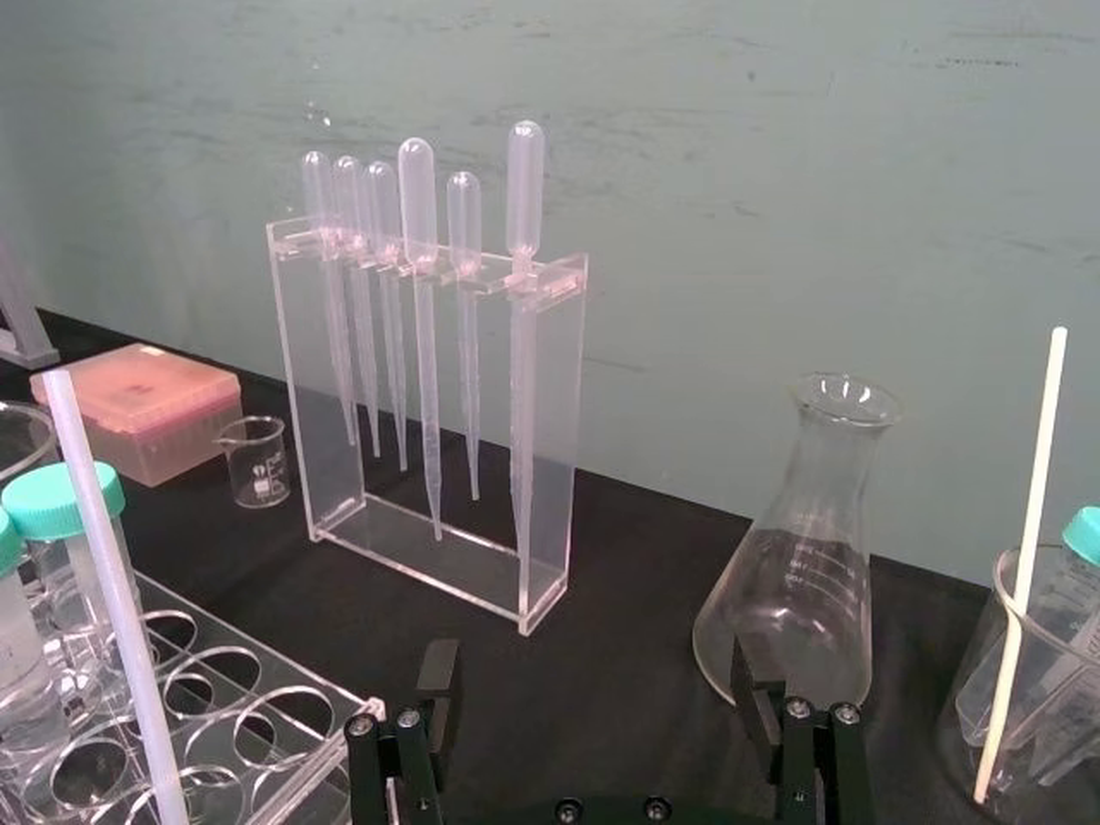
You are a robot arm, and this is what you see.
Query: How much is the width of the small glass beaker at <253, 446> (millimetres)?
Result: 34
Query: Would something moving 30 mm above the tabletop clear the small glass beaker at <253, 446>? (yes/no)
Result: No.
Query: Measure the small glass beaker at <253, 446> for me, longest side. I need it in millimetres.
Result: 60
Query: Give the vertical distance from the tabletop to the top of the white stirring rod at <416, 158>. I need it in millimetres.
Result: 230
